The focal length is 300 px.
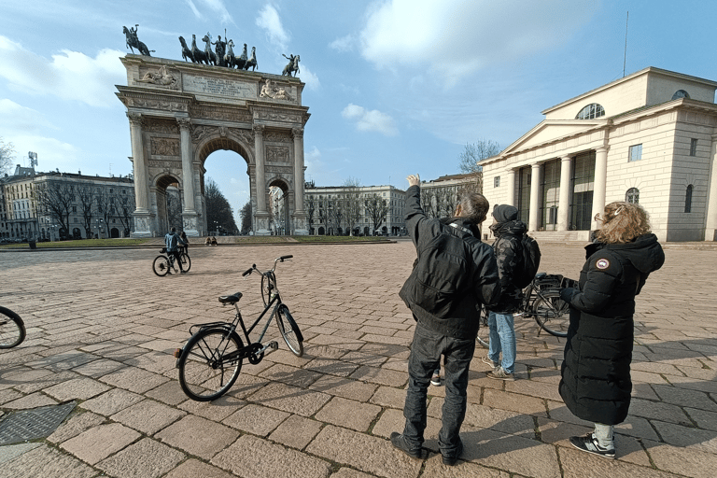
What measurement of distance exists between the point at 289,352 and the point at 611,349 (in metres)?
3.29

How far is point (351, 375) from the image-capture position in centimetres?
319

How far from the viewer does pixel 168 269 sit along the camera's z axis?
9805mm

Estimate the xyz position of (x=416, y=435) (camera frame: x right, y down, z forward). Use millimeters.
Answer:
(400, 1347, 2033)

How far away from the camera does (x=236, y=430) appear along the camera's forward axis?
7.70 ft

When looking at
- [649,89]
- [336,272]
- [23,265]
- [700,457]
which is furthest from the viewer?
[649,89]

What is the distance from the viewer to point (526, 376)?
3197mm

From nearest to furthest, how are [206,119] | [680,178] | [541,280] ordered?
[541,280]
[680,178]
[206,119]

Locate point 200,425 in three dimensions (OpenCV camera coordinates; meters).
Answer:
(-1.28, 1.51, 2.41)

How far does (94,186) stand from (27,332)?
3733 inches

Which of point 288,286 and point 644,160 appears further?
point 644,160

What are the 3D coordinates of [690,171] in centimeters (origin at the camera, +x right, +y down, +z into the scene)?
(2386, -487, 2133)

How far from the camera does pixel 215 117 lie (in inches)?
1305

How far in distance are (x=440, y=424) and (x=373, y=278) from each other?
22.1 feet

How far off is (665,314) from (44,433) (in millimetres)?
8400

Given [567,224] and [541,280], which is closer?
[541,280]

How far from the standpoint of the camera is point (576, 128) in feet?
88.5

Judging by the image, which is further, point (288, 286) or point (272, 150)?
point (272, 150)

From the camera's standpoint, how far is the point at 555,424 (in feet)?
7.90

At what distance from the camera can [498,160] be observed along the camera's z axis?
36156 millimetres

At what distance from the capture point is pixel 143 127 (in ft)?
101

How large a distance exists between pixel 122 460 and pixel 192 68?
131 ft

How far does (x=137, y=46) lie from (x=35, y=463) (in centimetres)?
4464
